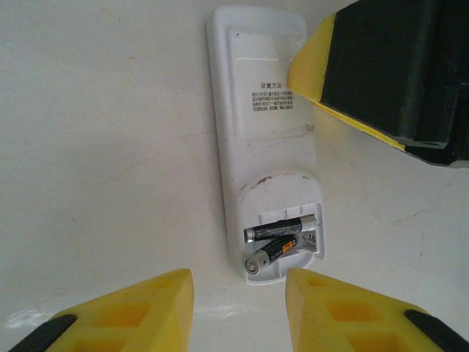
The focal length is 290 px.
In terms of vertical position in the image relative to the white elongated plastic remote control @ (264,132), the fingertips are further down.
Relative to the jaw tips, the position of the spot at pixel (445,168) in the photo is higher.
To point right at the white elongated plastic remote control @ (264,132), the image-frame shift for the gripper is up.
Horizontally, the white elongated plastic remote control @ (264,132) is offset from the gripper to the right.
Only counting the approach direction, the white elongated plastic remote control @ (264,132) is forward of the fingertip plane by 73mm.
